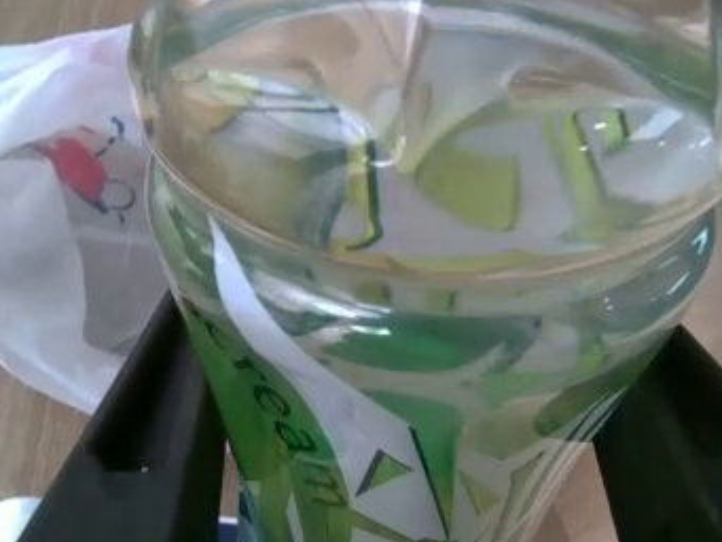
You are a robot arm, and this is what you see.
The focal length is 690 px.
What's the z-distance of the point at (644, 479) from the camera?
9.1 cm.
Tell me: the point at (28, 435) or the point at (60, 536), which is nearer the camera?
The point at (60, 536).
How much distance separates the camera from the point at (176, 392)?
9.7 cm.
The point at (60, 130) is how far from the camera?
31.2 cm.
